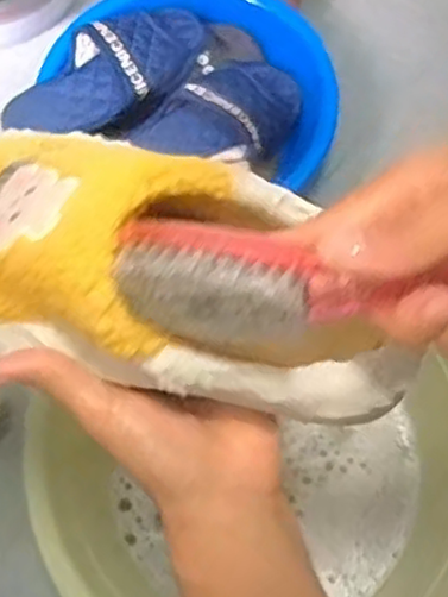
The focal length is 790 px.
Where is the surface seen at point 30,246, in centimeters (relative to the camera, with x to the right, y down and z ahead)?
(-7.9, -2.1, 31.7)

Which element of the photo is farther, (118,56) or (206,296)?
(118,56)

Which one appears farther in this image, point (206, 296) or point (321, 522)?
point (321, 522)

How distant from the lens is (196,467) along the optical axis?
345 millimetres

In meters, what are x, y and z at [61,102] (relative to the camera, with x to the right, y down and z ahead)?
(-0.185, -0.222, 0.867)

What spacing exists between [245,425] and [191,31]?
64.7 centimetres

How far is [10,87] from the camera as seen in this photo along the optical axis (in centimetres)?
96.5

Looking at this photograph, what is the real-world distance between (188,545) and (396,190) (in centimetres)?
17.0

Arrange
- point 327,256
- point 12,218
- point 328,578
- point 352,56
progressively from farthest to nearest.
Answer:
1. point 352,56
2. point 328,578
3. point 12,218
4. point 327,256

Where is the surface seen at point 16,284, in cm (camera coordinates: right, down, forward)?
(-8.7, -0.6, 33.0)

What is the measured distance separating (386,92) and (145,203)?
2.385 feet

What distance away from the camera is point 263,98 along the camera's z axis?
883 millimetres

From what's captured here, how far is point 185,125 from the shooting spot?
0.879 metres

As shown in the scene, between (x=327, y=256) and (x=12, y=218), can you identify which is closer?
(x=327, y=256)

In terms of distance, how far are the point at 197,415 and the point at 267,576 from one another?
0.069 m

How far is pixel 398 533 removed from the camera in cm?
78.9

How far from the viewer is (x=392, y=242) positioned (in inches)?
10.44

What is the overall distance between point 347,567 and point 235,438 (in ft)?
1.524

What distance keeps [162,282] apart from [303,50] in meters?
0.669

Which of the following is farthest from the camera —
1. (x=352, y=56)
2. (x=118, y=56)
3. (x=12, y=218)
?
(x=352, y=56)

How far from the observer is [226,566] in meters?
0.337

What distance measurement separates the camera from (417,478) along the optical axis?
803mm

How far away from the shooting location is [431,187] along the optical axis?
10.69 inches
